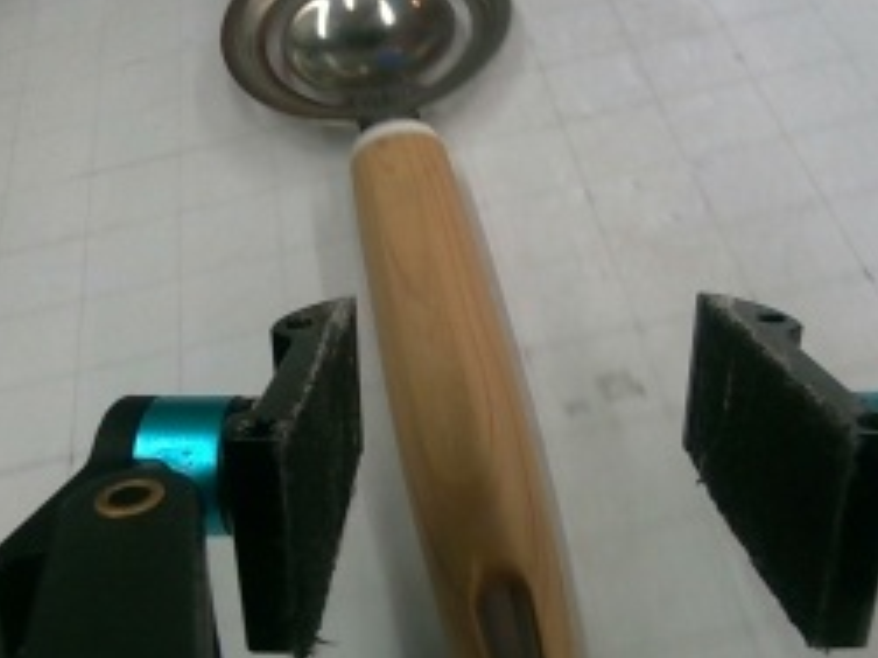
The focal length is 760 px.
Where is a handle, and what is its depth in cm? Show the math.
Pixel: (442, 383)
Opposite edges: (399, 455), (532, 424)
Span in pixels = √((532 − 399)² + (455 − 424)²) = 137 px
True span ≈ 2.4 cm
Distance = focal length × true span ÷ span in pixels = 760 × 2.4 ÷ 137 = 13.3 cm
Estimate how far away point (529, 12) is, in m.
0.206
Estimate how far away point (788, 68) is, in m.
0.183
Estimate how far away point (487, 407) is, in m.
0.131
